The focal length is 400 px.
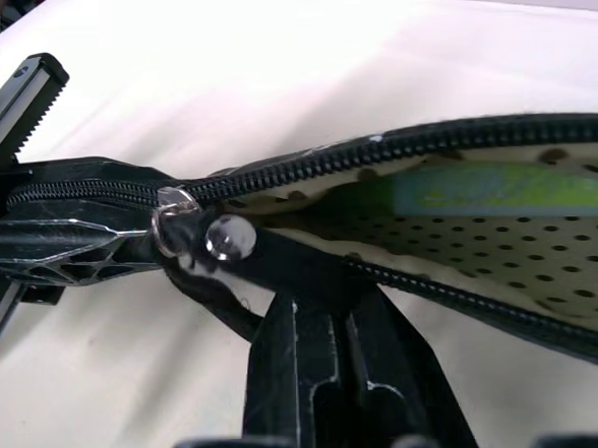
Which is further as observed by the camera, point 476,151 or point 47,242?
point 47,242

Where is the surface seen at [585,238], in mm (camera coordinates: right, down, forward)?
(53, 3, 75)

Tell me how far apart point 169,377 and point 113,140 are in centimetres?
17.7

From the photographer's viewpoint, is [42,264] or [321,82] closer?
[42,264]

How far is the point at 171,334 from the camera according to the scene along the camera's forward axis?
16.8cm

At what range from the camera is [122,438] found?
0.151 meters

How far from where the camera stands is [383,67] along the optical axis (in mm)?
235

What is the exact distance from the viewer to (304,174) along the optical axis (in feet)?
0.218

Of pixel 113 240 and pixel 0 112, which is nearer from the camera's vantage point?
pixel 113 240

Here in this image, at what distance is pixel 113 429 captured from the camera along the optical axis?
0.154 meters

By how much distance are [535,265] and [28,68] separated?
0.155 m

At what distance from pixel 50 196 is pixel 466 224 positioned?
3.82 inches

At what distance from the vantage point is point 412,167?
6.7 centimetres

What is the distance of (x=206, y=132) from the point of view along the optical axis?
247 millimetres

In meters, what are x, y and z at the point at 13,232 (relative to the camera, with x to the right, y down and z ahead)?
(-0.073, 0.002, 0.100)

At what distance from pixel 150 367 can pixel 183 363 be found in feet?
0.052

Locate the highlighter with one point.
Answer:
(499, 193)

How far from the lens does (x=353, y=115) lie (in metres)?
0.220
